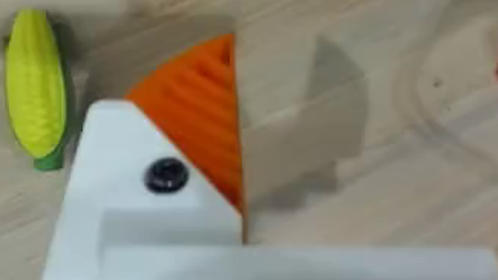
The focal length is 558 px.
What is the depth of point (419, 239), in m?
0.39
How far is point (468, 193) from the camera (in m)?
0.41
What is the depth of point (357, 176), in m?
0.39
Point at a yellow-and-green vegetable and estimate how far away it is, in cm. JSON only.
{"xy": [36, 83], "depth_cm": 31.4}
